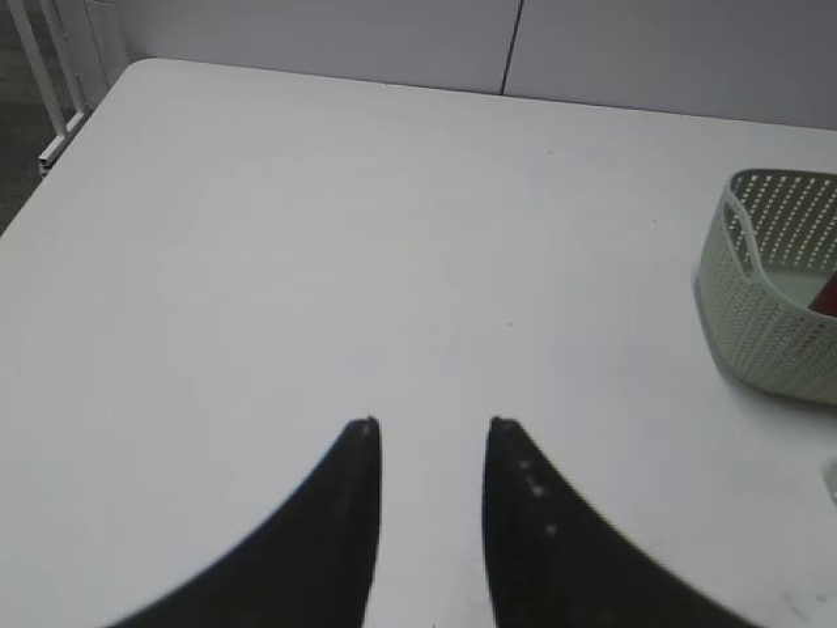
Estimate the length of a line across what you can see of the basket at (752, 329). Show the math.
True size: about 14.8 cm
Edge pixels: (765, 169), (765, 391)
Size in pixels = 391 - 169 = 222 px
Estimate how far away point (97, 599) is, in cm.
30.7
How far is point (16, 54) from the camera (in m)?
1.991
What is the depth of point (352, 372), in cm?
39.6
